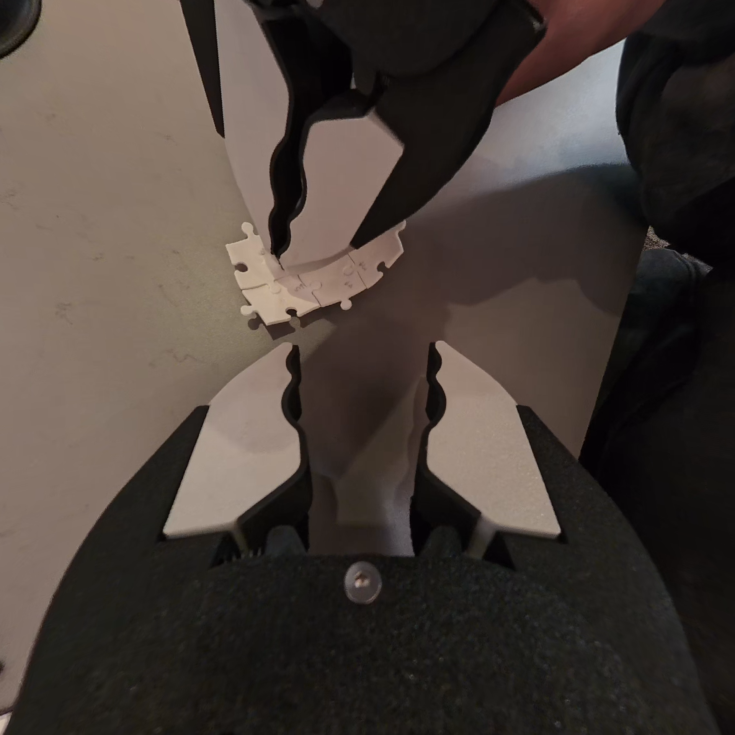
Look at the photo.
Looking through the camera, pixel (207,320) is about 6 inches away.
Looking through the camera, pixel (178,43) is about 7 inches away.
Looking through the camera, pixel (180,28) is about 7 inches away.
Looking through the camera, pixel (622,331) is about 9 inches away.
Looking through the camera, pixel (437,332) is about 7 inches away.
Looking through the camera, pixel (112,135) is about 6 inches away.
